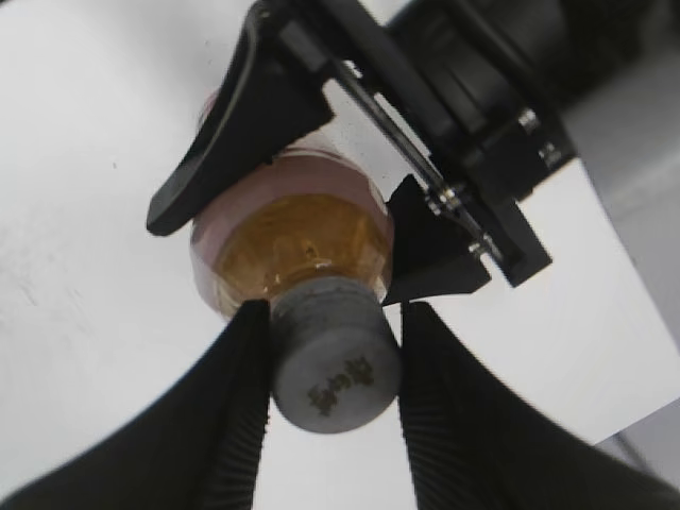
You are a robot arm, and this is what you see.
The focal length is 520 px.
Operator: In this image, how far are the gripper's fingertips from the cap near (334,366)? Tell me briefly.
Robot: The cap near (334,366) is located 0.6 inches from the end effector's fingertips.
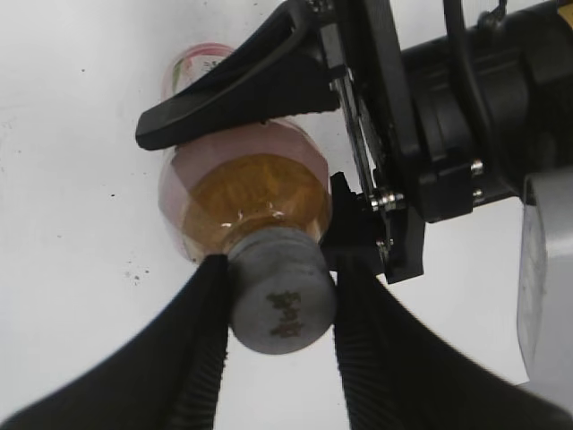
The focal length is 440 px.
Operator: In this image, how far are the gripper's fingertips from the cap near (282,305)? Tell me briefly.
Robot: The cap near (282,305) is located 0.5 inches from the end effector's fingertips.
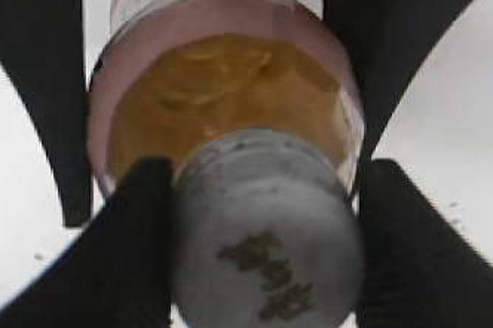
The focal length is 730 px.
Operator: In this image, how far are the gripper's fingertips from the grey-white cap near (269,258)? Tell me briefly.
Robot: The grey-white cap near (269,258) is located 0.7 inches from the end effector's fingertips.
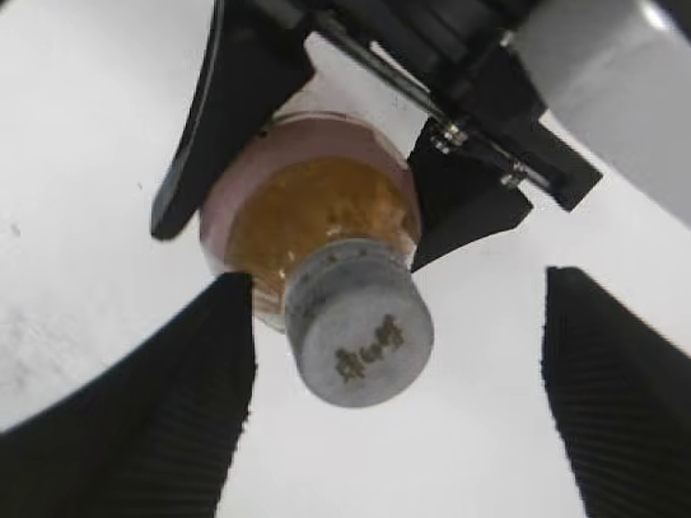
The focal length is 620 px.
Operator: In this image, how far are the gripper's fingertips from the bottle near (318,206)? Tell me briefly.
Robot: The bottle near (318,206) is located 1.9 inches from the end effector's fingertips.
